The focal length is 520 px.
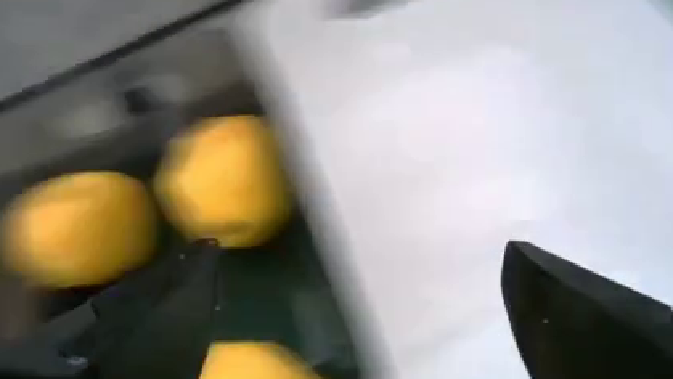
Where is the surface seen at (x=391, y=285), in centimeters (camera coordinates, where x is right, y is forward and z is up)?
(1.9, 18.2, -3.3)

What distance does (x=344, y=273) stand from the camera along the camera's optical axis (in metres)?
0.190

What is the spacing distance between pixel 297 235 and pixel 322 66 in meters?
0.078

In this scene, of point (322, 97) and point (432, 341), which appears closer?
point (432, 341)

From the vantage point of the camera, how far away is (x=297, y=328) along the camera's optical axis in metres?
0.229

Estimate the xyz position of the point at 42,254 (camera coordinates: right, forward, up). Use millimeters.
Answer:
(-136, 233, -30)

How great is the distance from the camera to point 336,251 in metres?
0.195

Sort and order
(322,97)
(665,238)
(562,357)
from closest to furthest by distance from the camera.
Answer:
(562,357) < (665,238) < (322,97)

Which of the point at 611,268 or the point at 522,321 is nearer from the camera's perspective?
the point at 522,321

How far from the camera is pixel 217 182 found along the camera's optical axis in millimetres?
223

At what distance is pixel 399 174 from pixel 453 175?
21 millimetres

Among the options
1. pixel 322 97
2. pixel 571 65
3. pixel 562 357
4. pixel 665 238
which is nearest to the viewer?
pixel 562 357

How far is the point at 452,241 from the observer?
0.185 meters

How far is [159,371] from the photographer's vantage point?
7.7 centimetres

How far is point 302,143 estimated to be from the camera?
219 mm

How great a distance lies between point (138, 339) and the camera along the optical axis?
0.224ft

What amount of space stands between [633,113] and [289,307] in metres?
0.154

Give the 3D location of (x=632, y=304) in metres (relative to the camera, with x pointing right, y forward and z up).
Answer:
(0.046, 0.083, -0.018)

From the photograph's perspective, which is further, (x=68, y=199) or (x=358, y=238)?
(x=68, y=199)

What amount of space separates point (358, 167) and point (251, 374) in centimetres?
8.8

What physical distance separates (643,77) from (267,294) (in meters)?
0.171

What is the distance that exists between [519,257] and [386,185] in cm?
10.0

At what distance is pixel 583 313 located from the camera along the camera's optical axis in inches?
3.35
